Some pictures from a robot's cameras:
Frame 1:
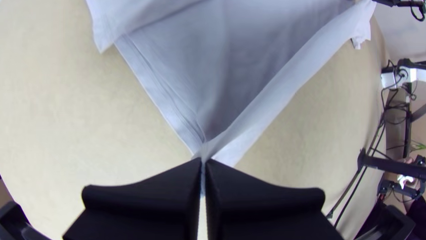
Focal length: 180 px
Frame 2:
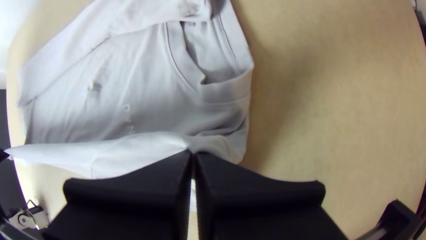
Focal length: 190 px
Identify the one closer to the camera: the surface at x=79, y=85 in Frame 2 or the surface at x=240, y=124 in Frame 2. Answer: The surface at x=240, y=124 in Frame 2 is closest.
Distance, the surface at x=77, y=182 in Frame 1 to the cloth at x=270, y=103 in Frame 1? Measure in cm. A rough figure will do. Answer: Somewhere around 25 cm.
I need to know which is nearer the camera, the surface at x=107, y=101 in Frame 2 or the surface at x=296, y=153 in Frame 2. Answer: The surface at x=296, y=153 in Frame 2 is nearer the lens.
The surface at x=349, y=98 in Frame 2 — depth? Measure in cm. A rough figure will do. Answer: Estimated at 16 cm.
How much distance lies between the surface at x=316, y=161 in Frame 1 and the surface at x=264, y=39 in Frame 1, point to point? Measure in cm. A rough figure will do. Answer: About 21 cm.
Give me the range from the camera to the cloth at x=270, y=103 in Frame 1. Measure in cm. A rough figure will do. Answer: About 21 cm from the camera.
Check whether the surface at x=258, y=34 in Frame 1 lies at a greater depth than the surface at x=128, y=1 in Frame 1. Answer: Yes.
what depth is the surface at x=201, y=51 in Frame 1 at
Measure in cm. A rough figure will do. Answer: It's 18 cm away.
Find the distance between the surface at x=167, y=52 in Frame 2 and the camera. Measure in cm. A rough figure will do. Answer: Approximately 20 cm.
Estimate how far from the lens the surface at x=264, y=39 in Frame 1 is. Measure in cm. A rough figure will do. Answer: Approximately 21 cm.
